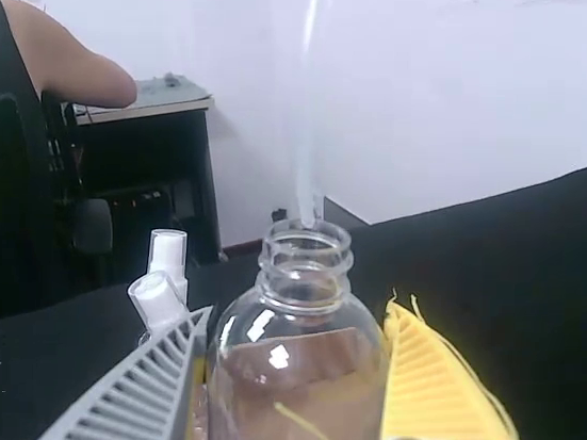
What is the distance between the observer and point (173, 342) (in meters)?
0.106

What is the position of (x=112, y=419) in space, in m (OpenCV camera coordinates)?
(-0.031, 0.034, 0.083)

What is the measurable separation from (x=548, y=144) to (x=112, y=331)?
713 mm

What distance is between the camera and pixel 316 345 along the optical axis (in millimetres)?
108

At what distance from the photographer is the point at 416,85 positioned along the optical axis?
3.383 ft

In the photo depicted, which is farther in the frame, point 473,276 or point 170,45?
point 170,45

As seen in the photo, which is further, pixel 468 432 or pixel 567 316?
pixel 567 316

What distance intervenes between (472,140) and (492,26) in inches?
7.87

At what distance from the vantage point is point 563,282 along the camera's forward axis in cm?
48.9

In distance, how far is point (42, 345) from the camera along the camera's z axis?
449 mm

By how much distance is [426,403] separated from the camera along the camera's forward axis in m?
0.091

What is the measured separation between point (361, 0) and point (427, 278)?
83.2 centimetres

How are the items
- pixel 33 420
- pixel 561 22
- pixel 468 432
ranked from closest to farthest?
pixel 468 432 → pixel 33 420 → pixel 561 22

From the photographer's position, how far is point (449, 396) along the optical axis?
0.301 feet

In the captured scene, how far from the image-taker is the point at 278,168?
1.736 meters

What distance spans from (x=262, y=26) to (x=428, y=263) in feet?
4.108

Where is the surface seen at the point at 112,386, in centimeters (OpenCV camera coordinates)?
(-3.4, 3.1, 9.0)

